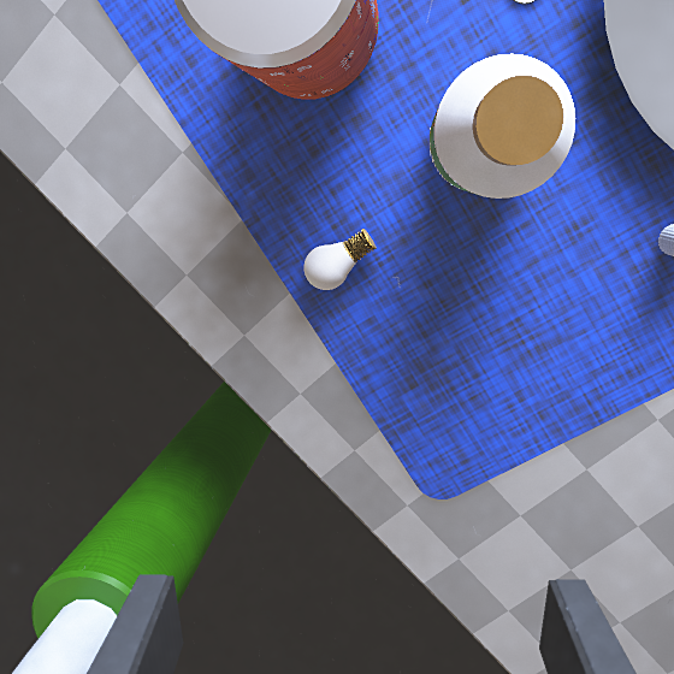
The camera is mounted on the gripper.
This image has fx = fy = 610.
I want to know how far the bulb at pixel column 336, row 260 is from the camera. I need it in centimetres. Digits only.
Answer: 33.0
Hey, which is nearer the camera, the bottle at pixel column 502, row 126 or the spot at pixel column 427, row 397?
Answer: bottle at pixel column 502, row 126
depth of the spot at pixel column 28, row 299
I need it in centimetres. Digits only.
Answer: 116.4
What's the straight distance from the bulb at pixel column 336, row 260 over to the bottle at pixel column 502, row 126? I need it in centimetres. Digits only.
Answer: 13.4
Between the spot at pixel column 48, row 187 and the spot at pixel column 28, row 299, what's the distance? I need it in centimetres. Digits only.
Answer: 90.6
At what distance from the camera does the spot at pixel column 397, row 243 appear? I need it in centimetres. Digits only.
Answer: 34.6
